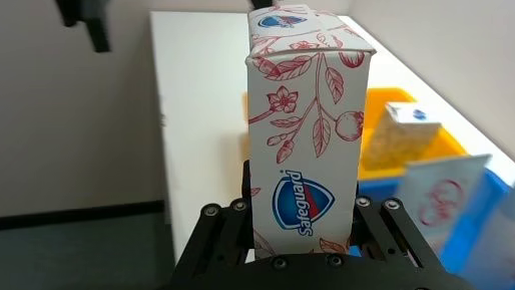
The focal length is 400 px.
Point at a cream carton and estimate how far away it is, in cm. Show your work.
Pixel: (305, 139)
Opposite edges: (247, 131), (362, 131)
Span in the image = 362 − 247 = 115 px
Physical span ≈ 3.8 cm
Distance from the camera = focal length × physical span / span in the image = 400 × 3.8 / 115 = 13.2 cm
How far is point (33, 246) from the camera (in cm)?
112.5
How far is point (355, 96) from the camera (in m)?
0.124
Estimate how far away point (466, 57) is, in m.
0.664
